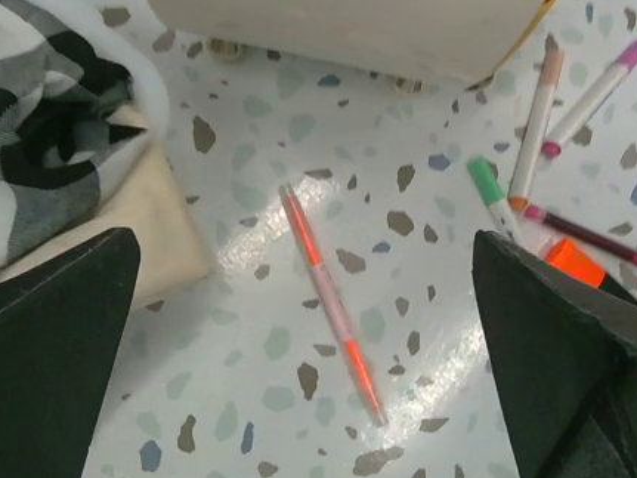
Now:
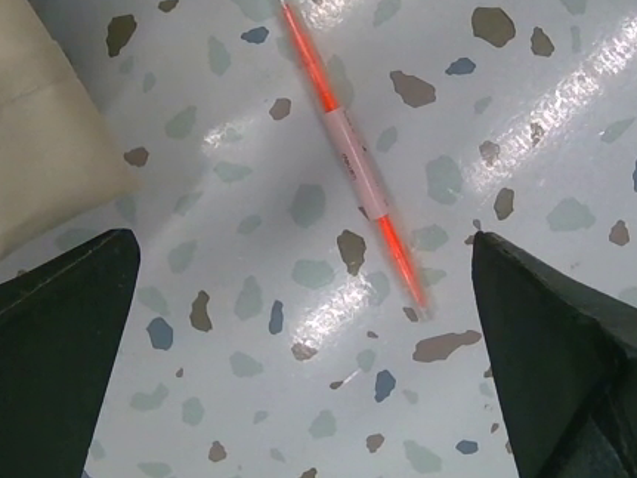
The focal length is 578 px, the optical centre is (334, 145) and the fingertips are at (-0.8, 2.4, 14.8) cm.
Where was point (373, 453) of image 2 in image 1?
out of view
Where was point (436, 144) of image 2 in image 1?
[367, 299]
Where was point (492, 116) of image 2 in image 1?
[402, 280]
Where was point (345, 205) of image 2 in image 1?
[305, 342]
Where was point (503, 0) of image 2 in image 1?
[405, 207]
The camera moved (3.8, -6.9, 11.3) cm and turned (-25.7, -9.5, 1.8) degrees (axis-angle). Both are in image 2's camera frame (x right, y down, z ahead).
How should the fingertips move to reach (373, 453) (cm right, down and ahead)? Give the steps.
In image 1: out of view, so can't triangulate
Depth by eye ≈ 26.7 cm
Right of the camera ≈ 1.8 cm
Down from the camera ≈ 14.4 cm
Offset = (right, down, depth) - fingertips = (1.8, 14.4, 26.7) - (-0.8, 2.4, 14.8) = (2.6, 12.0, 11.9) cm
Would the fingertips close on that exact spot? no
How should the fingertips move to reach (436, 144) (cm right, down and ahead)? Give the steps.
In image 1: (367, 299)
Lens distortion: small
Corrected for the turn = (367, 299) rotated by (25.7, 9.5, -1.8) degrees = (466, 32)
Disparity in y = 32 - 144 = -112 px
Pixels from centre = 32 - 145 = -113 px
Depth = (focal length × move down - pixels from centre × move ahead) / disparity = (578 × (-6.9) - (-113) × 11.3) / (-112) = (-3988.2 - (-1276.9)) / (-112) = -2711.3 / (-112) = 24.2 cm
Right of the camera = (x - centre x) × depth / focal length = (436 - 334) × 24.2 / 578 = 4.3 cm
Down from the camera = (y - centre y) × depth / focal length = (144 - 145) × 24.2 / 578 = 0.0 cm
Offset = (right, down, depth) - fingertips = (4.3, 0.0, 24.2) - (-0.8, 2.4, 14.8) = (5.1, -2.4, 9.4) cm
Would the fingertips close on that exact spot? no
